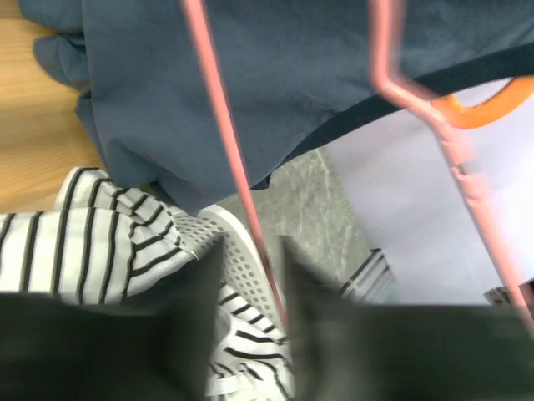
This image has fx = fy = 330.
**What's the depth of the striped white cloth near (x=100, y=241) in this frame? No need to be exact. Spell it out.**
two hundred sixty-one millimetres

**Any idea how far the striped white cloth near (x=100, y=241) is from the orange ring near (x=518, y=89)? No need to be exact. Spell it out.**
two hundred ninety-one millimetres

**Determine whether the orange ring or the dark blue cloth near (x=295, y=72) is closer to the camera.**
the orange ring

